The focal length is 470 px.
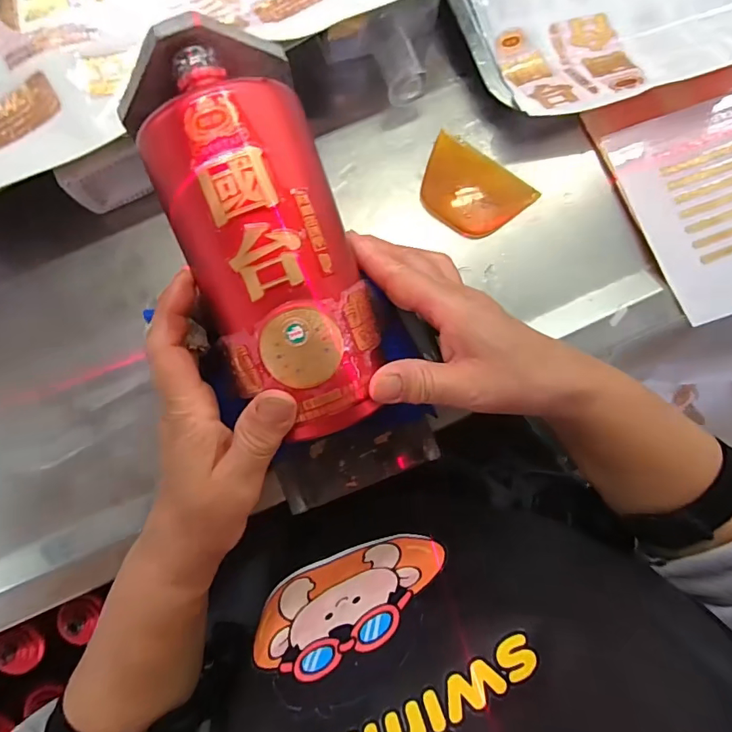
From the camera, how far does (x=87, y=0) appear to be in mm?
302

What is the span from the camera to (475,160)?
13.79 inches

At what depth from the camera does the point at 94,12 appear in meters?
0.299

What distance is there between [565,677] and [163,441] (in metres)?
0.206

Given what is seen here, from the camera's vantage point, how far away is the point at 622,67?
0.345 meters

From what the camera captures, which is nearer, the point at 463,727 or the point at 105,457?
the point at 463,727

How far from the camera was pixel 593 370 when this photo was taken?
9.61 inches

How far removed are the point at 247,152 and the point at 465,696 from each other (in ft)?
0.814

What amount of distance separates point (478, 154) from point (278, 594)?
33.6cm

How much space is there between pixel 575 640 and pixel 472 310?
5.94 inches

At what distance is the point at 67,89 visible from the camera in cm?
28.7

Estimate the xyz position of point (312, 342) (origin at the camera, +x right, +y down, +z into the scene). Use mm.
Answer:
(-26, -11, 225)

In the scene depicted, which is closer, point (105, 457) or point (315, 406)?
point (315, 406)

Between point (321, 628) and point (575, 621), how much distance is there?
0.425ft

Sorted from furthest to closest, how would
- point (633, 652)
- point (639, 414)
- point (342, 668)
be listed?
point (639, 414) > point (342, 668) > point (633, 652)

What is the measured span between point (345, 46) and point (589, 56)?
0.615 feet

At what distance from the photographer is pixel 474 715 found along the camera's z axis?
0.604ft

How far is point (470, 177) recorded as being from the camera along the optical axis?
0.349 m

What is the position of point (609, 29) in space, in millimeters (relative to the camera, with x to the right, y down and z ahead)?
(191, -264, 368)

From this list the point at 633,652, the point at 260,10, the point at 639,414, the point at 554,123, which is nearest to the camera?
the point at 633,652

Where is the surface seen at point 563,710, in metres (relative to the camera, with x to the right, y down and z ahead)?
(0.070, 0.123, 0.167)

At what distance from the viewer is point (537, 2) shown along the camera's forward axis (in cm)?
37.1

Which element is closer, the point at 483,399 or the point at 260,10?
the point at 483,399
